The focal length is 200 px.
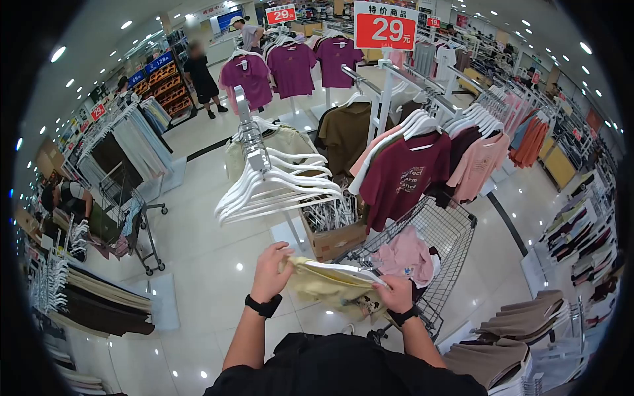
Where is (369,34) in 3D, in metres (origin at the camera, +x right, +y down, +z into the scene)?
(0.174, -0.616, 0.526)

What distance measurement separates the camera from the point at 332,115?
0.998 meters

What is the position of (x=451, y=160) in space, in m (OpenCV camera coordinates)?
(0.595, -0.199, 0.780)

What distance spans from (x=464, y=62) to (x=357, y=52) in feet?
7.288

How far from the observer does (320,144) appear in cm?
118.3

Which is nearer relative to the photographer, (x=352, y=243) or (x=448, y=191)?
(x=448, y=191)

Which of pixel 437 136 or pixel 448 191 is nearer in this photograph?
pixel 437 136

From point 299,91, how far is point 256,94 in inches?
18.83

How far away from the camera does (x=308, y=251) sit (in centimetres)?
172.2

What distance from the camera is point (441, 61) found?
203.5 centimetres

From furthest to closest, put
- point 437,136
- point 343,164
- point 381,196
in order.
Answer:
point 343,164 → point 381,196 → point 437,136

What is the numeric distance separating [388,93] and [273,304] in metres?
0.867

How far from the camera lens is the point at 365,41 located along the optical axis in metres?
0.548

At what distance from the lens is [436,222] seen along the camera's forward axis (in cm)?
127.6

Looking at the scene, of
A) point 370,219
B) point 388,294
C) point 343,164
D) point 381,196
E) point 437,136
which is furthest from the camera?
point 343,164

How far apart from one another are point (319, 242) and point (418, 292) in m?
0.718

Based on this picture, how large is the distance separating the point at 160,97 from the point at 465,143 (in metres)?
4.729

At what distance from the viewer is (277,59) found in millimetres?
1584

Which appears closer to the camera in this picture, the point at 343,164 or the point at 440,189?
the point at 440,189

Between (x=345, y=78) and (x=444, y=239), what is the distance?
195.4 cm

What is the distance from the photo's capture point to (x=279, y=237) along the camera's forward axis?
1702 mm

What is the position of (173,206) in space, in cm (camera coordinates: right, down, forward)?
(-192.8, 2.5, 212.6)

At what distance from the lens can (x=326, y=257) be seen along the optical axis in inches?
61.45
